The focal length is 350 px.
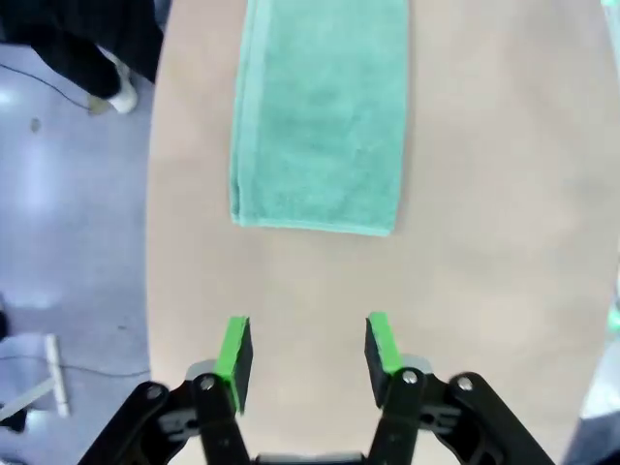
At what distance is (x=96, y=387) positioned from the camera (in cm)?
145.0

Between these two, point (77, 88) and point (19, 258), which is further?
point (19, 258)

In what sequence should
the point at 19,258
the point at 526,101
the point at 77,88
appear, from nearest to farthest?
1. the point at 526,101
2. the point at 77,88
3. the point at 19,258

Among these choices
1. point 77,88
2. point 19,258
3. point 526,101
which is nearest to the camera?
point 526,101

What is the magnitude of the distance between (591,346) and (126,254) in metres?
1.523

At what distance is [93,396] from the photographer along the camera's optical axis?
146.1 centimetres

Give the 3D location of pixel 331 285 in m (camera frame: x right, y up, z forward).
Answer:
(0.025, -0.048, 0.365)

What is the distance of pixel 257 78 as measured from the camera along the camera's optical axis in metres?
0.346

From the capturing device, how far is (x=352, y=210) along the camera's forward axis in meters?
0.339

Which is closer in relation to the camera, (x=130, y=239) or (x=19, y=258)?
(x=130, y=239)

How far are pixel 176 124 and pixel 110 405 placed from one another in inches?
66.56

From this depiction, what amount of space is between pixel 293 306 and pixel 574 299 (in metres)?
0.344

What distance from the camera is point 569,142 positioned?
1.048 ft

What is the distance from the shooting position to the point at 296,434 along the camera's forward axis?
388mm

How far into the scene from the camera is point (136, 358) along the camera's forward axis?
139.8 cm

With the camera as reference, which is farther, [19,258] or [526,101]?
[19,258]

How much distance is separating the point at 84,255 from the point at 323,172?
146.3 centimetres

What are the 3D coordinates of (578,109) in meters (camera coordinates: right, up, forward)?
(0.327, 0.157, 0.312)

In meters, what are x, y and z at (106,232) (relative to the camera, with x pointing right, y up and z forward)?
(-0.872, 0.033, 1.349)

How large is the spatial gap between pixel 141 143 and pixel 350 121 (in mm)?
1224

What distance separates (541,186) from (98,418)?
2.070m

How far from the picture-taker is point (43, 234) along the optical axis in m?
1.398

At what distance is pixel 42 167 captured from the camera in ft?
4.468
